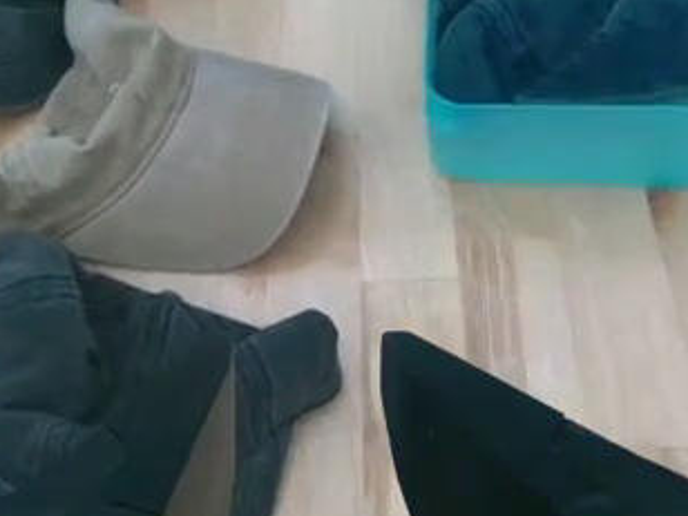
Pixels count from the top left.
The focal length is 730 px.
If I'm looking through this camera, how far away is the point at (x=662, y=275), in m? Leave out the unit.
0.362
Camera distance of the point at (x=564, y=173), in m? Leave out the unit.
0.380
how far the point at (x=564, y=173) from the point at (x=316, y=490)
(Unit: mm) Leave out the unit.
198
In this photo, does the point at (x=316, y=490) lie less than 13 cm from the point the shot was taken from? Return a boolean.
False
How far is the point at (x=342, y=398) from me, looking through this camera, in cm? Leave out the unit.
33.5
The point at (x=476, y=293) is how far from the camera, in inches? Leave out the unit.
14.2
